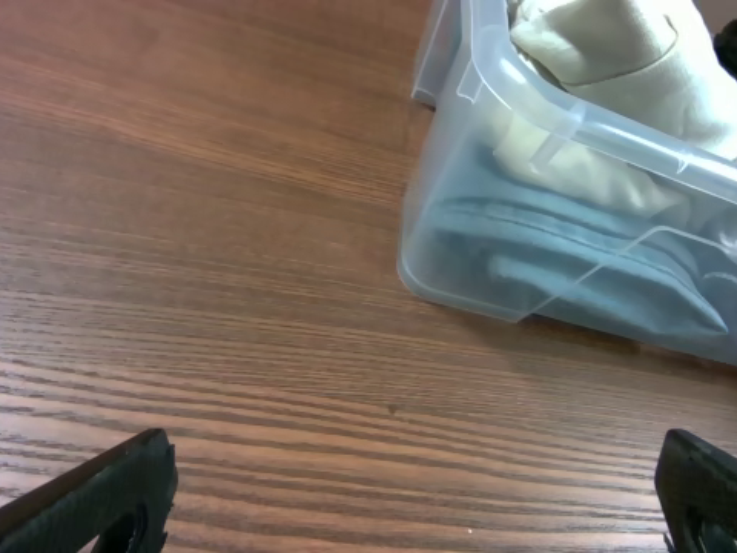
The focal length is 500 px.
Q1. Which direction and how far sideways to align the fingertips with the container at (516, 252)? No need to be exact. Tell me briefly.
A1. 45 mm to the right, approximately.

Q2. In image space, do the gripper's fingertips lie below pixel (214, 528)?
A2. No.

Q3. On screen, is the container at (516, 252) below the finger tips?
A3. No.

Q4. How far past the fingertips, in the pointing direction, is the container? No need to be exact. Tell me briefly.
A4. Roughly 139 mm ahead of the tips.

